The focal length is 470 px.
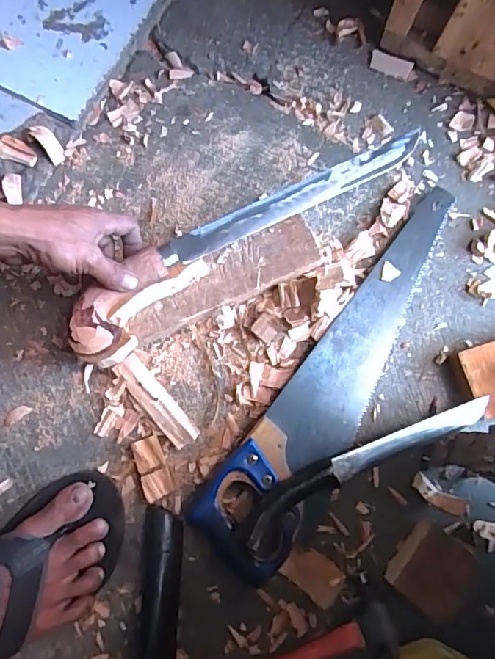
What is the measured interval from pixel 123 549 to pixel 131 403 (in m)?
0.151

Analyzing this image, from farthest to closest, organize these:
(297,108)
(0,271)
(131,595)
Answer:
(297,108) → (0,271) → (131,595)

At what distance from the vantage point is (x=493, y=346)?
51.9 centimetres

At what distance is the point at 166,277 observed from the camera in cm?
49.1

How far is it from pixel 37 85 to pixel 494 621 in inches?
31.41

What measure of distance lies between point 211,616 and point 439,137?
626mm

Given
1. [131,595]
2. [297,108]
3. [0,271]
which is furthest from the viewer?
[297,108]

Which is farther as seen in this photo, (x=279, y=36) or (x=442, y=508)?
(x=279, y=36)

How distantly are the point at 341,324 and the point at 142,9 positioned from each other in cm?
48.9

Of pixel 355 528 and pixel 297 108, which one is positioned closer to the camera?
pixel 355 528

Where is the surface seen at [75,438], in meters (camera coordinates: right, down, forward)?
(-0.188, 0.119, 0.515)

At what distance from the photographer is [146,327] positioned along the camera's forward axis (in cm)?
51.7

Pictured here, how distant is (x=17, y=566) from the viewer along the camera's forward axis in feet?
1.442

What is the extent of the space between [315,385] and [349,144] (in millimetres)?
312

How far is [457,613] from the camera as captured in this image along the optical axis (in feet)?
1.550

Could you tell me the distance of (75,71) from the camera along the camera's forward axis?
0.591m

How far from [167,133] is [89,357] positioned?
30.8cm

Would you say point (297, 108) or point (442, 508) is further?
point (297, 108)

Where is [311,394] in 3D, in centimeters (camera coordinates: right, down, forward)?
(7.1, 7.2, 52.1)

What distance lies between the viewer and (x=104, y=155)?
590 millimetres

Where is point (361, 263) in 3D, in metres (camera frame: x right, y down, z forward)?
(0.137, -0.079, 0.564)

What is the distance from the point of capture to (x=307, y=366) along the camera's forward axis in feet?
1.720

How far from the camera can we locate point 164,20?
2.067ft
